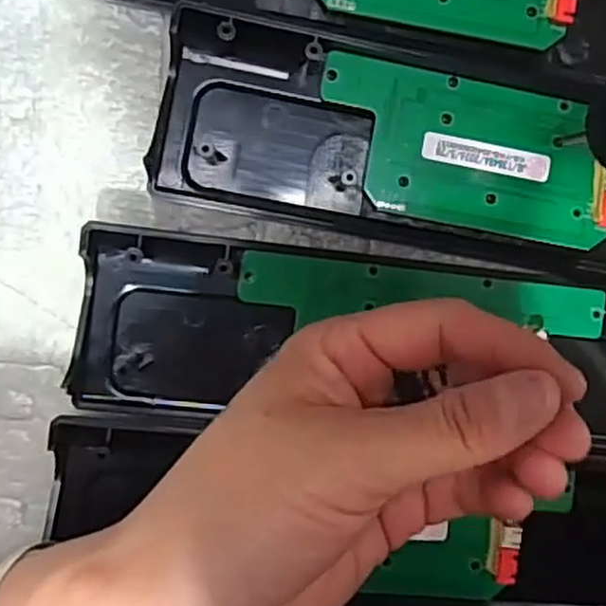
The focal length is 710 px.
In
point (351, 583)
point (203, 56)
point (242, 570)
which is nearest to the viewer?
point (242, 570)

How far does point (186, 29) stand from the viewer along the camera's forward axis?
0.833 ft

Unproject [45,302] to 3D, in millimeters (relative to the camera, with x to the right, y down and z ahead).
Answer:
(-94, -1, 272)

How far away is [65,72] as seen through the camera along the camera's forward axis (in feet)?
0.855

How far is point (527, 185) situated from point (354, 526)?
0.149 meters

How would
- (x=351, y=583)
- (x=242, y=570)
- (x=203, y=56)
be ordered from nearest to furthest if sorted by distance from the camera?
(x=242, y=570), (x=351, y=583), (x=203, y=56)

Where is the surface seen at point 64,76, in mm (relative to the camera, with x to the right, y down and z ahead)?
(-86, -83, 261)

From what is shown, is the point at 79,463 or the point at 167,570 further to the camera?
the point at 79,463

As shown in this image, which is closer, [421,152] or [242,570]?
[242,570]

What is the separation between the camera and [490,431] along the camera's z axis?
173 millimetres

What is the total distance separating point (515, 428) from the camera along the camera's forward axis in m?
0.172

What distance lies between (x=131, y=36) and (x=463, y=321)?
16.4cm

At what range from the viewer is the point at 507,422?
0.567ft

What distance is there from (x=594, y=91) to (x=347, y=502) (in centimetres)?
18.5

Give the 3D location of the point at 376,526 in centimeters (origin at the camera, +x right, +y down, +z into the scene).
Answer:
(2.1, 6.4, 20.9)

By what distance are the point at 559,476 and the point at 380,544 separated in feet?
0.194

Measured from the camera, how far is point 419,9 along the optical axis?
0.828 ft

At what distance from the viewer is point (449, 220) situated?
264mm

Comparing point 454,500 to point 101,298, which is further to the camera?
point 101,298

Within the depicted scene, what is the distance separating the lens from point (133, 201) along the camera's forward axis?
268 mm

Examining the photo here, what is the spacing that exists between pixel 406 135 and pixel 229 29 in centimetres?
7.3

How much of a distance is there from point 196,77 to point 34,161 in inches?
2.62

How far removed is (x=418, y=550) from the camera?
0.277 meters
